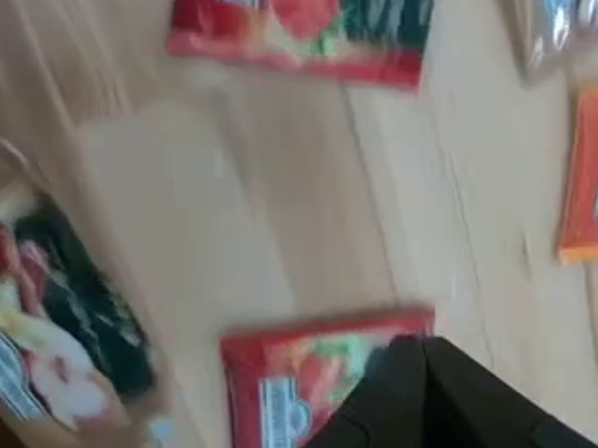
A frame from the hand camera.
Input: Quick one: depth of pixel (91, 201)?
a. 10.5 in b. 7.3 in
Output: b. 7.3 in
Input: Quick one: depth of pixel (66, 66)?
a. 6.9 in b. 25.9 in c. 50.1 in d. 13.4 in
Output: a. 6.9 in
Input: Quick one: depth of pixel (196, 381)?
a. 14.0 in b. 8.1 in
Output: b. 8.1 in
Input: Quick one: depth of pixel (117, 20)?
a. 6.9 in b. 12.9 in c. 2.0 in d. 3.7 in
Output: a. 6.9 in
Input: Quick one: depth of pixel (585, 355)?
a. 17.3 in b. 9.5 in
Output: b. 9.5 in
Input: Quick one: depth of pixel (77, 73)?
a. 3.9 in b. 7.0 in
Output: b. 7.0 in
